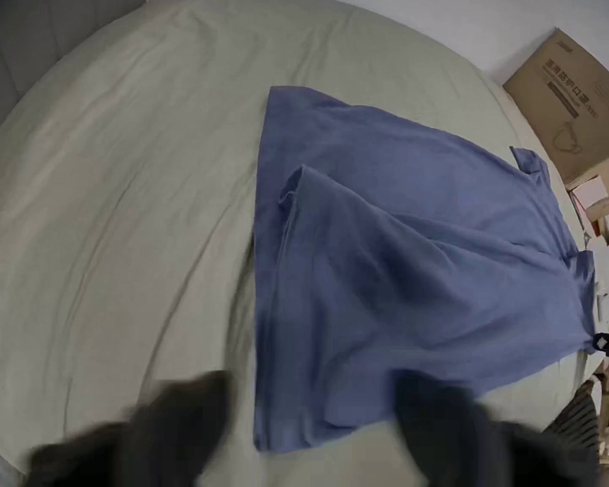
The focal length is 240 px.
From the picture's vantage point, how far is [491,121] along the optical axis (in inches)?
14.73

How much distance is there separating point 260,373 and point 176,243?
0.324 feet

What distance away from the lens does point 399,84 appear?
30.1cm

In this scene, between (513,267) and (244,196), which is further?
(513,267)

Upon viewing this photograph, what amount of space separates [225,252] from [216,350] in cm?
6.1

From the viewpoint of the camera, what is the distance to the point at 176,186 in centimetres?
16.0

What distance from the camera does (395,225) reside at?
0.179 metres

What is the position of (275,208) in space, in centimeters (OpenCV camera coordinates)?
(-2.0, -2.5, 16.9)

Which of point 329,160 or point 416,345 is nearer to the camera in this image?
point 416,345

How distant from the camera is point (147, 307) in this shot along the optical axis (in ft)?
0.413

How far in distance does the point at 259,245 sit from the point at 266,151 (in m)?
0.082

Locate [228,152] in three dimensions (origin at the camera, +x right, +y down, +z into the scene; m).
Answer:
(-0.061, -0.074, 0.180)

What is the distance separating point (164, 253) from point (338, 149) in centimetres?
16.4

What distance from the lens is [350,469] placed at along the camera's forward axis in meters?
0.111

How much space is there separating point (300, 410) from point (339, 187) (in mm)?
156

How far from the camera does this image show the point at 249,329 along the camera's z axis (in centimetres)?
13.7

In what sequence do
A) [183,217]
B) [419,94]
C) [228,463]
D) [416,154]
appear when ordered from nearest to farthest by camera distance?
1. [228,463]
2. [183,217]
3. [416,154]
4. [419,94]

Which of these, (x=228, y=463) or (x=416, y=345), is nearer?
(x=228, y=463)

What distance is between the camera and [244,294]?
143mm

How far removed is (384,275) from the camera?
0.167 metres

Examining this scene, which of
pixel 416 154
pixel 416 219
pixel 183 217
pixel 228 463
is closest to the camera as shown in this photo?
pixel 228 463

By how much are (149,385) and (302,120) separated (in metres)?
0.242

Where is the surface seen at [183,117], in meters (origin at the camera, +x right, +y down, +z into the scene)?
(-0.111, -0.119, 0.188)
